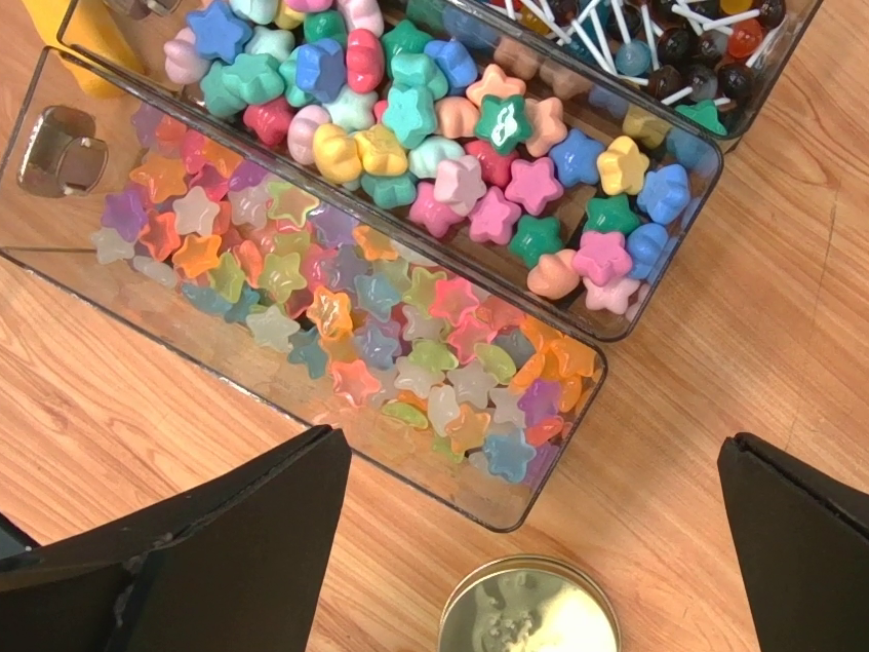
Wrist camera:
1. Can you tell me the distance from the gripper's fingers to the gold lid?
It measures 18.5 cm.
